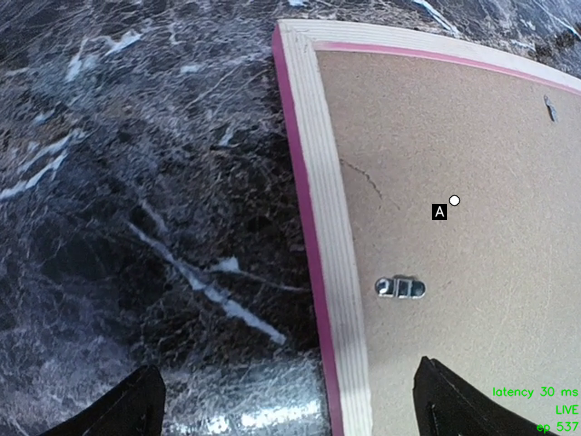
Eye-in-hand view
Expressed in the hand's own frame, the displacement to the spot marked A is 86 mm right, 37 mm up and 74 mm forward.
